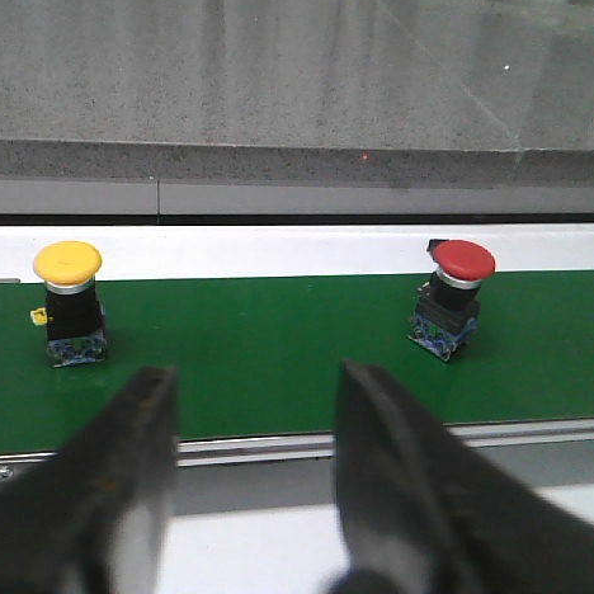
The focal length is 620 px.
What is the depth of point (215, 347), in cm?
42.0
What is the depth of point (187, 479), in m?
0.417
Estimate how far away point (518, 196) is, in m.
0.687
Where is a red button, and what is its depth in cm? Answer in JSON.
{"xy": [465, 260], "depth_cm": 40.2}
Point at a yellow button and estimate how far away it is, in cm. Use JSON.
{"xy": [67, 263], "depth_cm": 36.7}
